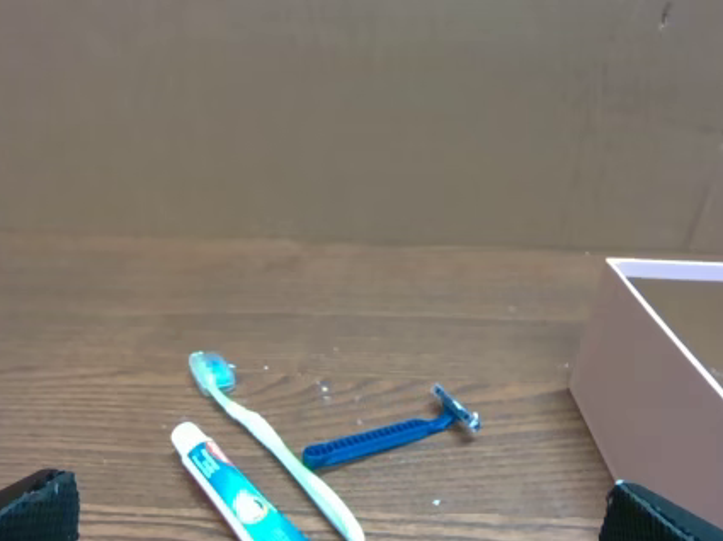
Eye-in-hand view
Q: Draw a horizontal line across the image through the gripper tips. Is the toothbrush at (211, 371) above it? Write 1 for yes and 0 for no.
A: 1
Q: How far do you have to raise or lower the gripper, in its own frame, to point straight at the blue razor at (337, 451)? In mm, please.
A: down by 146 millimeters
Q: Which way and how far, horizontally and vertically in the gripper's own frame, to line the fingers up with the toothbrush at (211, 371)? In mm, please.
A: left by 87 millimeters and down by 136 millimeters
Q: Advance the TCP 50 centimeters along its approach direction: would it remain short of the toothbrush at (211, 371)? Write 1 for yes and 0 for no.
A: 0
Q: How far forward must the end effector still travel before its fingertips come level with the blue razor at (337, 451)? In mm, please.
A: about 183 millimeters
